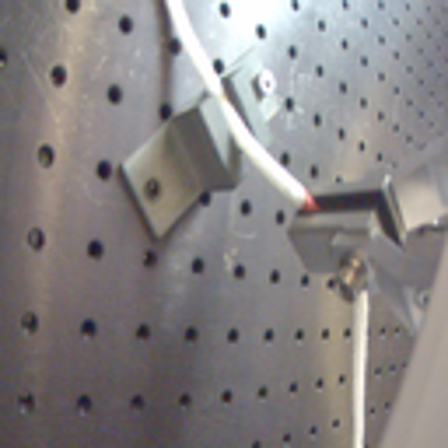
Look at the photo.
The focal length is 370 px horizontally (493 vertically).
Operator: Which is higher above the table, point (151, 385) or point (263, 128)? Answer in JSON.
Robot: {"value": "point (263, 128)"}
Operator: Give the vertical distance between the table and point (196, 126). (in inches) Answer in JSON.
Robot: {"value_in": 0.8}
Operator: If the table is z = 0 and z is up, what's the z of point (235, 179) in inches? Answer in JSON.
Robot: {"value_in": 1.1}
